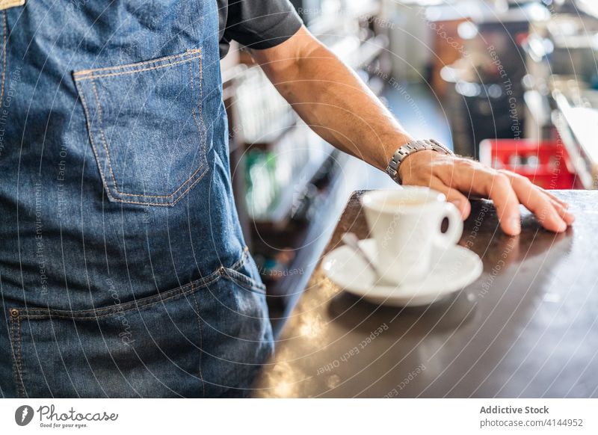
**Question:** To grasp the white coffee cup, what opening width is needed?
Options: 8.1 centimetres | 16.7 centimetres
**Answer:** 8.1 centimetres

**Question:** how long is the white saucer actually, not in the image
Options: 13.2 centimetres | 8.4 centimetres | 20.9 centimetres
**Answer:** 13.2 centimetres

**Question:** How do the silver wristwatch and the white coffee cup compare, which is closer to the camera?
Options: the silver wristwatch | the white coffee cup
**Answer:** the white coffee cup

